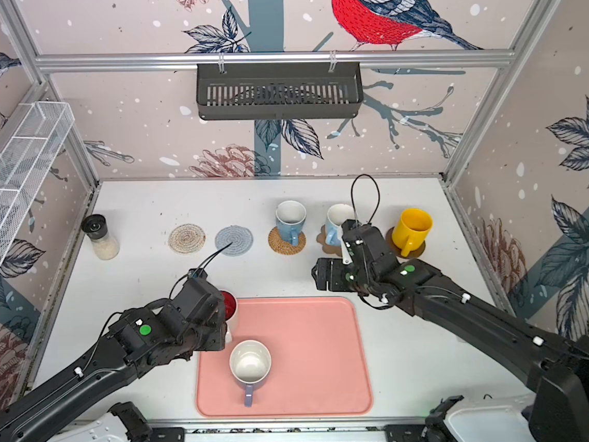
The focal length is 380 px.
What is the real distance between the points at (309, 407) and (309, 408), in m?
0.002
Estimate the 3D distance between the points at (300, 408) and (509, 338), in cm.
46.7
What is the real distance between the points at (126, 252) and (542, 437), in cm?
94.6
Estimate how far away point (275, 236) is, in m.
1.077
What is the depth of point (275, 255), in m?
1.052
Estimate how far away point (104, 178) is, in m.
1.259
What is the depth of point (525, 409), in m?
0.497
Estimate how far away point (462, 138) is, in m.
1.159
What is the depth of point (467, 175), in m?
1.197
